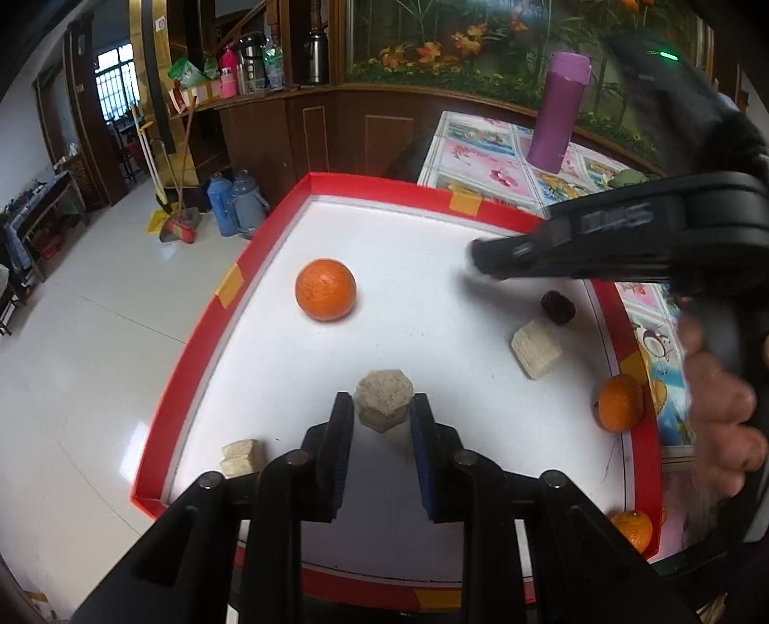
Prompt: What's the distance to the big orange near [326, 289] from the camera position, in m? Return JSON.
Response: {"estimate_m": 0.146}

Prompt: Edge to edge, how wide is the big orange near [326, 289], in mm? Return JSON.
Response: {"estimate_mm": 33}

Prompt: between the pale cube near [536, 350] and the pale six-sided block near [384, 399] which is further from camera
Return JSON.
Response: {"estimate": "pale cube"}

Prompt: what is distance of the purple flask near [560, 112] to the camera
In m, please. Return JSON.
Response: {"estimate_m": 0.299}

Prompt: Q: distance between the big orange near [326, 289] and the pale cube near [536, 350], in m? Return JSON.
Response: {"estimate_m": 0.114}

